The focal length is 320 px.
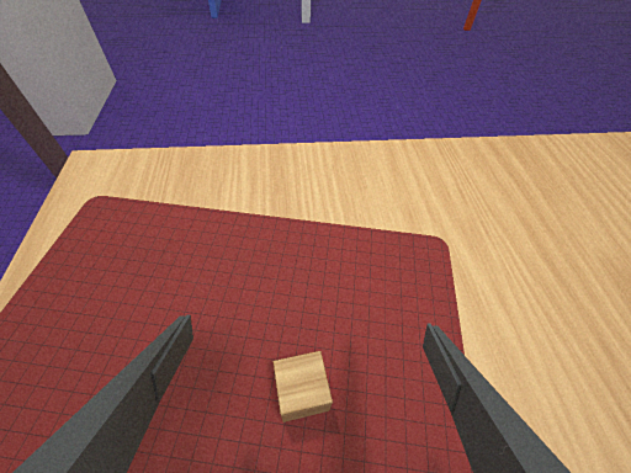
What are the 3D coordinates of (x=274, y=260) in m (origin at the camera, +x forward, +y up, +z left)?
(0.294, -0.022, 0.038)

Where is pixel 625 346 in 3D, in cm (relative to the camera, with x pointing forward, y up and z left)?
(25.9, -8.8, -24.8)

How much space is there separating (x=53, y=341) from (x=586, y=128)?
252.0 centimetres

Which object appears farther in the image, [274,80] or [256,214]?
[274,80]

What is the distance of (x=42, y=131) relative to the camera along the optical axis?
118.4 centimetres

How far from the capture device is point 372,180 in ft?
1.20

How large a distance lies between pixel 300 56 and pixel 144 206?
92.81 inches

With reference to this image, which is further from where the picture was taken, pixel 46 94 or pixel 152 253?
pixel 46 94

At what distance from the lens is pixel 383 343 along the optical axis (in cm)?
25.1

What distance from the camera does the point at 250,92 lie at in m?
2.00

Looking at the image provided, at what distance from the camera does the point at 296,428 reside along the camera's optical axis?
215 mm

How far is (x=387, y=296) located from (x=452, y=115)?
1971 mm

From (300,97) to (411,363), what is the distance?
78.17 inches

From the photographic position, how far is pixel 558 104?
2041 millimetres

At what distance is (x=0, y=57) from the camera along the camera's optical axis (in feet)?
4.48

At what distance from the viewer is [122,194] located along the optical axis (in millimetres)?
340

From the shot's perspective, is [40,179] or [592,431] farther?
[40,179]

